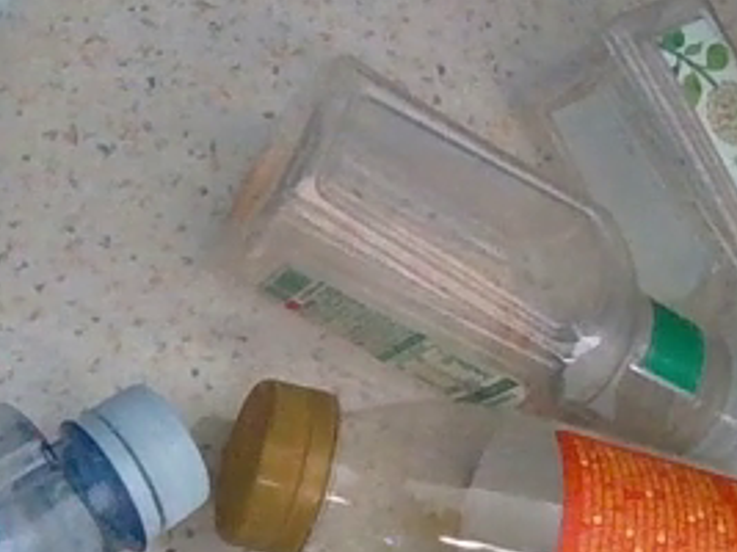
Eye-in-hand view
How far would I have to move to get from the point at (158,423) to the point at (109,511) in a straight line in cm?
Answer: 2.1 cm
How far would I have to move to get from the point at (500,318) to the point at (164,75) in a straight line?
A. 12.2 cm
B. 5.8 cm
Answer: A
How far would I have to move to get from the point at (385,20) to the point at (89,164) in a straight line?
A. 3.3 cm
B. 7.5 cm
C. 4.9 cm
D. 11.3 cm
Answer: D
